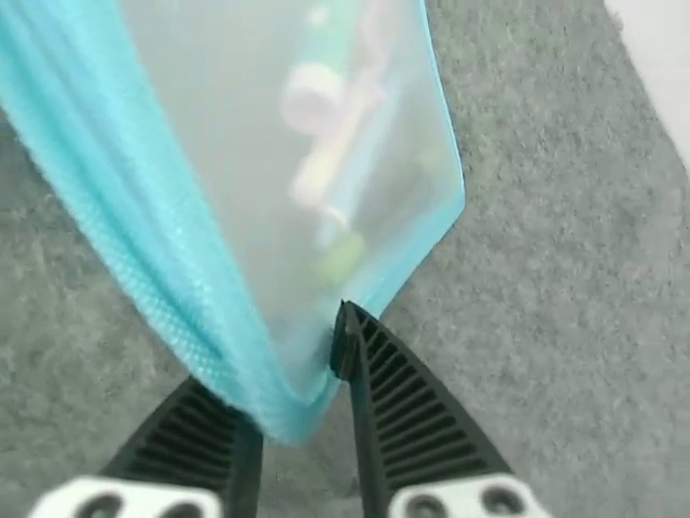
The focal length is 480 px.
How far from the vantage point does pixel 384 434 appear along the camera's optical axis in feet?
0.31

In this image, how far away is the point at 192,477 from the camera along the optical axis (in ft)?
0.27

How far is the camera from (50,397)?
0.547 feet

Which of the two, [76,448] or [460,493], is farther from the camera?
[76,448]

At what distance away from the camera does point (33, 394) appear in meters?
0.17

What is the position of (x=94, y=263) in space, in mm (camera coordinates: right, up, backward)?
(-93, -2, -175)

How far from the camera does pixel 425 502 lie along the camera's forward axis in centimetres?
7.7

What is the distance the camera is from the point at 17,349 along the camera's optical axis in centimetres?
16.3

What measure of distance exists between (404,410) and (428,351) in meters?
0.14

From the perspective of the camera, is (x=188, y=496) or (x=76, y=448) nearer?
(x=188, y=496)

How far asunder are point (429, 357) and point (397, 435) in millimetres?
150

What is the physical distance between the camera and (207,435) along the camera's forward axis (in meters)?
0.09

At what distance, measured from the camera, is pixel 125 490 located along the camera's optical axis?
0.07 meters

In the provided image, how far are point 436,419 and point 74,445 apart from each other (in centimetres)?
13.7

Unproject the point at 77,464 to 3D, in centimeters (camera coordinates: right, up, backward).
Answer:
(-9.6, -7.1, -16.8)

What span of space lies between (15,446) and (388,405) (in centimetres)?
13.7

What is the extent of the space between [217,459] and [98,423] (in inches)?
4.34

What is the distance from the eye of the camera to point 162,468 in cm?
8.1

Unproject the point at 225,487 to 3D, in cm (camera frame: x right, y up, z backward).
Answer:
(-2.2, -3.8, -8.2)
